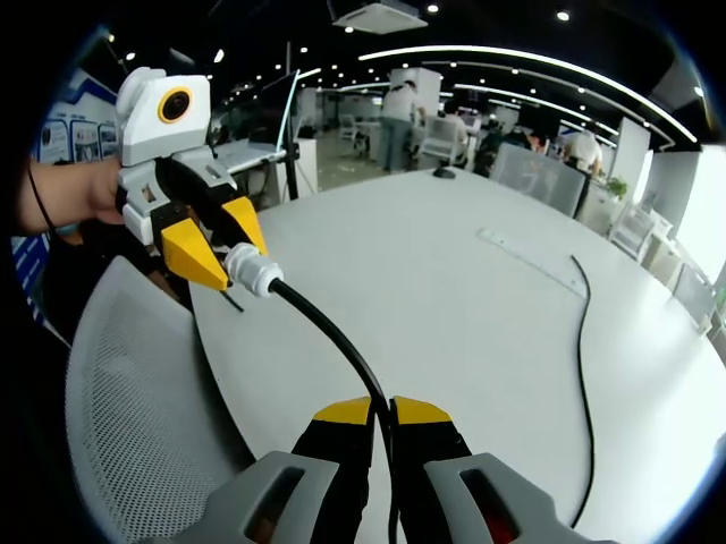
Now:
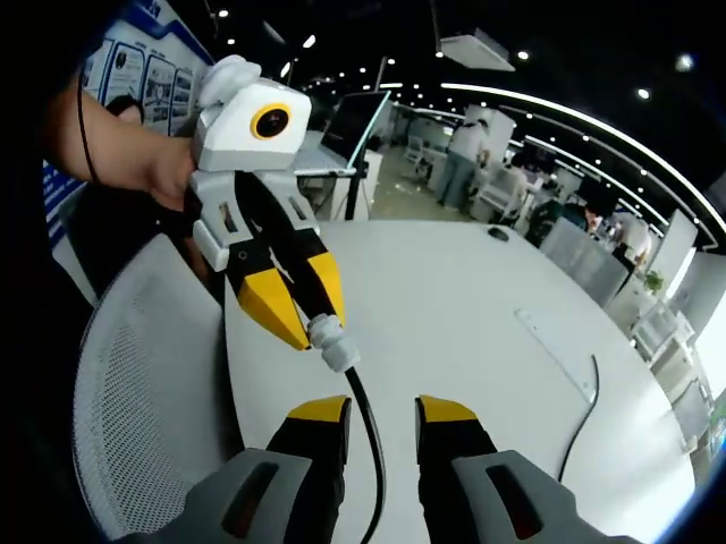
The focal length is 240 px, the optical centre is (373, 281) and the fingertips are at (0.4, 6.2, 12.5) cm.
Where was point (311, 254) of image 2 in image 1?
[225, 201]
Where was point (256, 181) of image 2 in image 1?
[174, 162]
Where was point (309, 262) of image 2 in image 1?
[223, 208]
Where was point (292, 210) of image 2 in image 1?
[207, 174]
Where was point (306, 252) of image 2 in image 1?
[222, 201]
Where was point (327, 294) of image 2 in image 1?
[242, 229]
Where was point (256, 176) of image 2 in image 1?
[174, 158]
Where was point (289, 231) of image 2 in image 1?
[206, 190]
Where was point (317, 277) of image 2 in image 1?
[231, 217]
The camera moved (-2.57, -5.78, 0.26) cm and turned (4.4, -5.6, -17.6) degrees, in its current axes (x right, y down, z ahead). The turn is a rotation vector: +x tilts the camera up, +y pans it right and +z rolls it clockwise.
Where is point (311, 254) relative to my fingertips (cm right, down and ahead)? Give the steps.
Match in image 1: (225, 201)
Lens distortion: too large to triangulate
Depth by eye ≈ 14.2 cm
Right of the camera ≈ -3.8 cm
Down from the camera ≈ -1.7 cm
From the fingertips = (right, down, depth) − fingertips = (-3.8, -1.7, 14.2) − (0.4, 6.2, 12.5) = (-4.2, -7.9, 1.7) cm
Between the fingers? no
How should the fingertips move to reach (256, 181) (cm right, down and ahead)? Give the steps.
Match in image 1: (174, 162)
Lens distortion: too large to triangulate
Depth by eye ≈ 14.4 cm
Right of the camera ≈ -8.2 cm
Down from the camera ≈ -7.1 cm
From the fingertips = (right, down, depth) − fingertips = (-8.2, -7.1, 14.4) − (0.4, 6.2, 12.5) = (-8.6, -13.3, 1.9) cm
Between the fingers? no
